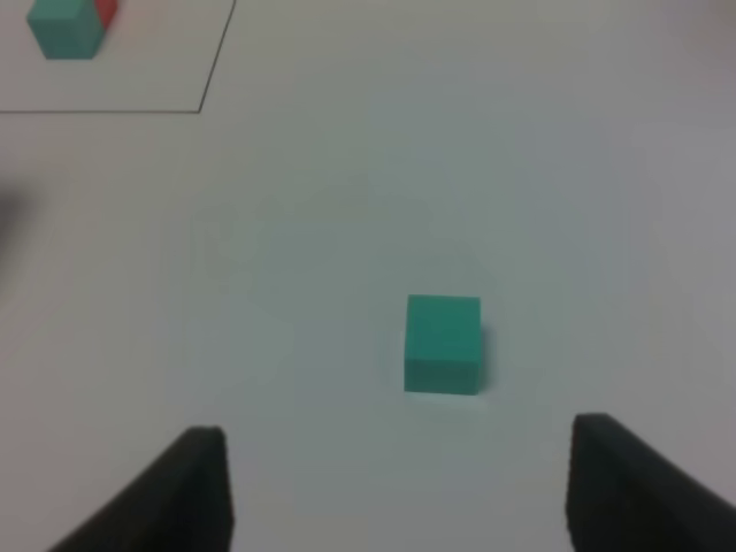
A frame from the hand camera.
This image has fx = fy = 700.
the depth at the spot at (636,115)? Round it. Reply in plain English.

The spot at (636,115) is at a depth of 52 cm.

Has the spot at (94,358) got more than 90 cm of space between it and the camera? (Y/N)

N

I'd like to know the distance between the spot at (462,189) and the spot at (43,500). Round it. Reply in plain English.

In the real scene, the spot at (462,189) and the spot at (43,500) are separated by 31 cm, point to point.

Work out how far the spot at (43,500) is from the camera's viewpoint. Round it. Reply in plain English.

From where the picture was taken, the spot at (43,500) is about 36 cm away.

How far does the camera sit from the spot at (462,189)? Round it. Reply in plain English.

The depth of the spot at (462,189) is 48 cm.

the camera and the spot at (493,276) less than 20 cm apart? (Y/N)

N

